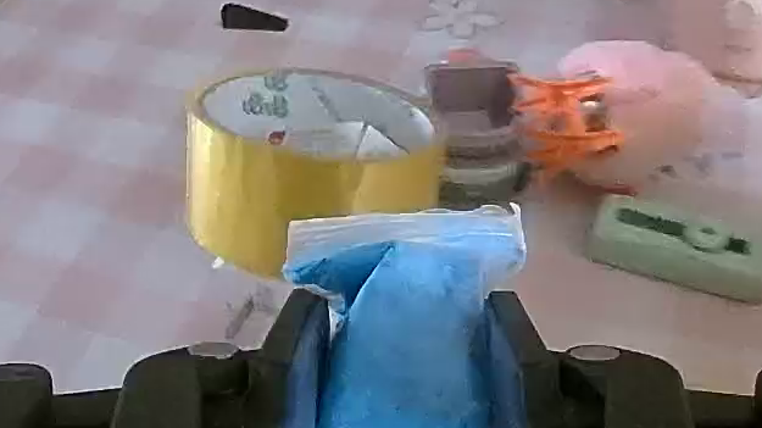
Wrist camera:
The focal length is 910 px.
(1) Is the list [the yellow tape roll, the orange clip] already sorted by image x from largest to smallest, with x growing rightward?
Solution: No
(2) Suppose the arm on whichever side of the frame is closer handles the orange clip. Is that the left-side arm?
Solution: No
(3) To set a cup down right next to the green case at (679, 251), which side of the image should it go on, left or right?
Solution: Right
